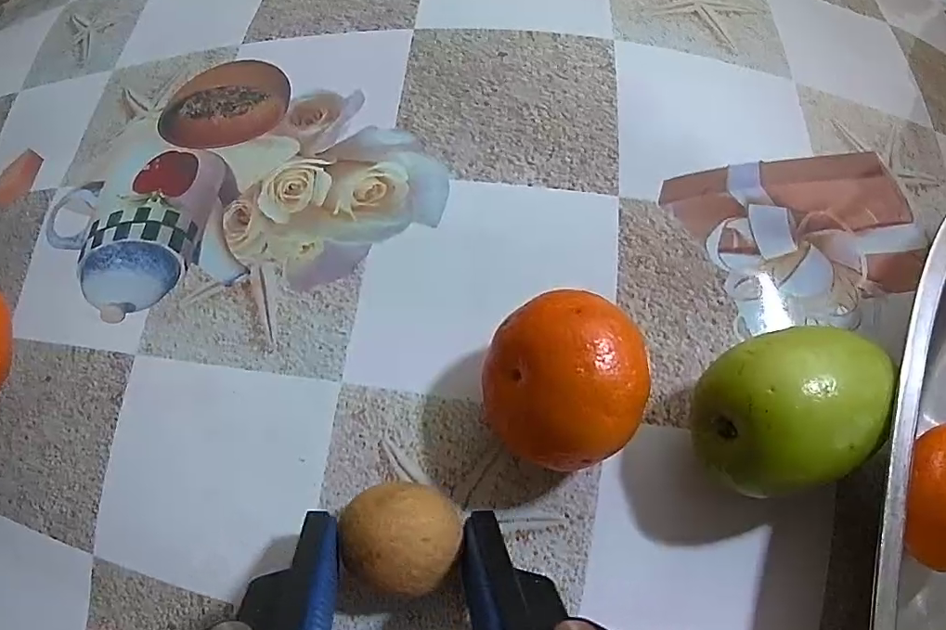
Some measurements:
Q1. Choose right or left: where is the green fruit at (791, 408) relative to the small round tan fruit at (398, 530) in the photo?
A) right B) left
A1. A) right

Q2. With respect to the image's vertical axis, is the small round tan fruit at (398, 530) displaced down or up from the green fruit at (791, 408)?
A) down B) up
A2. A) down

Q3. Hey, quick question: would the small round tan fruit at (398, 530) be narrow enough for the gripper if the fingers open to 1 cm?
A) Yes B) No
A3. B) No

